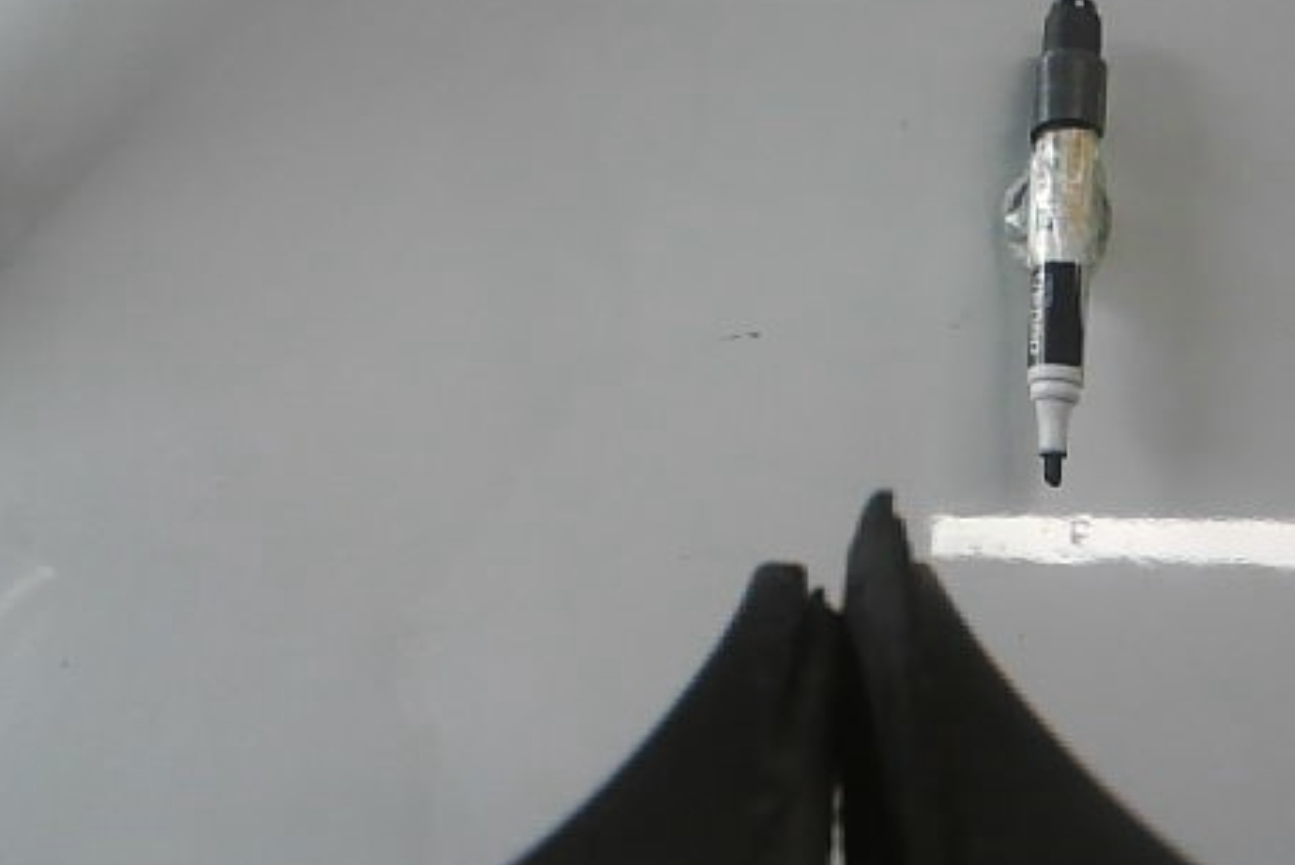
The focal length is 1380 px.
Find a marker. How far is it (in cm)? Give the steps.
Position in the image: (1057, 209)
Opposite edges: (1057, 1), (1057, 486)
Apparent span = 486 - 1 = 485 px
Actual span: about 13.6 cm
Depth = focal length * actual span / apparent span = 1380 * 13.6 / 485 = 38.7 cm
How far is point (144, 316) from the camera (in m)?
0.382
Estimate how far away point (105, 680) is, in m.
0.361
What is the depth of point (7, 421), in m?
0.375
